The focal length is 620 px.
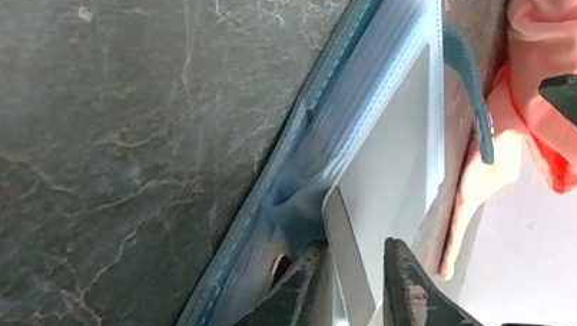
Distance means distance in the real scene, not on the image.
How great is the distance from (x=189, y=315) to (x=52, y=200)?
0.046 meters

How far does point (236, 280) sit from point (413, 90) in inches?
2.66

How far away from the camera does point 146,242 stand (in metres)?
0.101

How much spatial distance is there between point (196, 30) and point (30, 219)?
3.6cm

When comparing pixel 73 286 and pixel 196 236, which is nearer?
pixel 73 286

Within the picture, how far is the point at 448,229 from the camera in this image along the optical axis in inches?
15.96

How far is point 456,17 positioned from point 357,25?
4.56 inches

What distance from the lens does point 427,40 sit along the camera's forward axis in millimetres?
155

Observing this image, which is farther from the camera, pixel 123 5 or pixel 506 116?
pixel 506 116

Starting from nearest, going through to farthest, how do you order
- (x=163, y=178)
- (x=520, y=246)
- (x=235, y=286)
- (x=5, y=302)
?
(x=5, y=302), (x=163, y=178), (x=235, y=286), (x=520, y=246)

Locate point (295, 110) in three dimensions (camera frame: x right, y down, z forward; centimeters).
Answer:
(0.2, -1.1, 13.4)

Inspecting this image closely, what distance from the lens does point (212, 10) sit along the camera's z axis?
0.098m

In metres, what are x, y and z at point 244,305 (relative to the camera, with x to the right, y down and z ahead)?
(-0.009, 0.030, 0.132)

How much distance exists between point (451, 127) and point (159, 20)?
0.247m

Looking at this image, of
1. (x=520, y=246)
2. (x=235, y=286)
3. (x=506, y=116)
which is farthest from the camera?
(x=520, y=246)

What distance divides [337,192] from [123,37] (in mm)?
66

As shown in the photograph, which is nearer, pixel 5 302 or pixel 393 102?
pixel 5 302

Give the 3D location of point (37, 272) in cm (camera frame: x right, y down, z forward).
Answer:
(-3.1, 1.4, 8.1)

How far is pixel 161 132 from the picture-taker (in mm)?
95

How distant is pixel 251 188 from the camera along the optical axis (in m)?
0.128

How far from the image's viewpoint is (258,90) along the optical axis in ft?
0.388

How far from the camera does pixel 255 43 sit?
4.43 inches

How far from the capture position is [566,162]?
37.6cm
